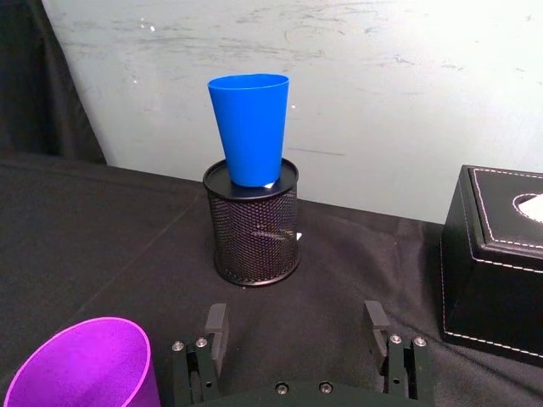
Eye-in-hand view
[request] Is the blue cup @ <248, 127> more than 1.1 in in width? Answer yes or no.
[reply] Yes.
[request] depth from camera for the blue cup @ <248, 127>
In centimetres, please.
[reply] 24.7
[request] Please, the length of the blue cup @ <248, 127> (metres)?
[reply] 0.097
